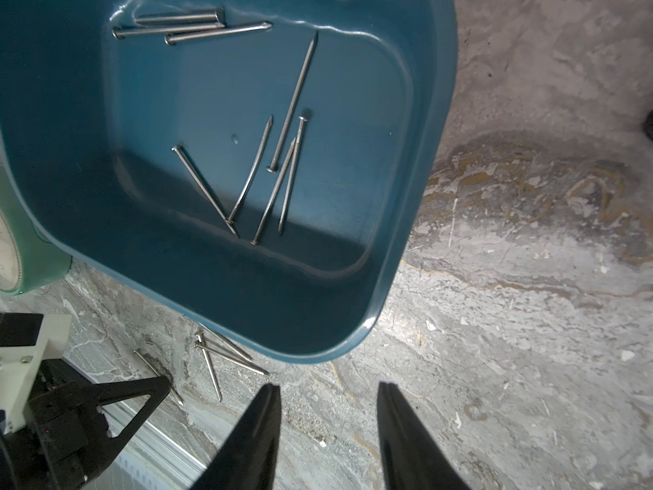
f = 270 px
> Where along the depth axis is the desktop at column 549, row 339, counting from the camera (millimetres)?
approx. 157 mm
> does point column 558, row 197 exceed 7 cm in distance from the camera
yep
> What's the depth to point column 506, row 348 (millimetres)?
approx. 168 mm
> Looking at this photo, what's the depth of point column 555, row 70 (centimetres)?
approx. 12.5 cm
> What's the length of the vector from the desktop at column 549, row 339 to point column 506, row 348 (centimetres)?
approx. 2.3 cm
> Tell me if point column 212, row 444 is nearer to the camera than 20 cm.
nope
